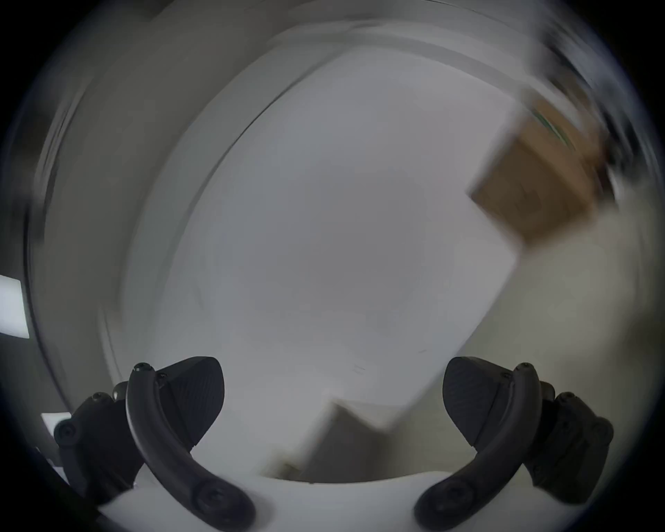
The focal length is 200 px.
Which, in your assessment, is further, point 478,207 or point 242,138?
point 242,138

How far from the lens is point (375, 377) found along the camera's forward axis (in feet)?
3.46

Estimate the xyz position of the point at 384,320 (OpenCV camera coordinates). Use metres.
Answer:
(0.297, 0.306, 1.072)

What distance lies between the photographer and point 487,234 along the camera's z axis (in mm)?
884

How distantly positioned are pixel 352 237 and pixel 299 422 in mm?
1435

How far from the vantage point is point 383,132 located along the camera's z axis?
1.13 m

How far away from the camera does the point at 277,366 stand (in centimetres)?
130.7

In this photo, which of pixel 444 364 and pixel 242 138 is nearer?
pixel 444 364

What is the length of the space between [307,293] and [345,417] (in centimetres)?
90.9

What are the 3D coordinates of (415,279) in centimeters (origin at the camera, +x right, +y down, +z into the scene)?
(46.1, 7.1, 102.8)

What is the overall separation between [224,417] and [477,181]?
305.2 centimetres

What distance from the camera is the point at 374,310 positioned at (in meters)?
1.10

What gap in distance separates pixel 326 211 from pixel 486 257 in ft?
3.36

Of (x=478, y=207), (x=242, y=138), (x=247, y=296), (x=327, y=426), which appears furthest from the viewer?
(x=242, y=138)

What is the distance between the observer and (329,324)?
1.19 m

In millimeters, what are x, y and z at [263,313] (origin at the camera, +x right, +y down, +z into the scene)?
(-521, 350, 1390)

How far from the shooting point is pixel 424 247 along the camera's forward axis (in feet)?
3.36

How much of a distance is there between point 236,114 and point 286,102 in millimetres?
511

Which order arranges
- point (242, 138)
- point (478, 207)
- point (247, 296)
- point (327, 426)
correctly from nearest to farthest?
point (478, 207)
point (327, 426)
point (247, 296)
point (242, 138)

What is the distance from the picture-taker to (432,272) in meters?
1.00

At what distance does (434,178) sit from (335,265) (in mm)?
826

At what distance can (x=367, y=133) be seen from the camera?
3.858 ft
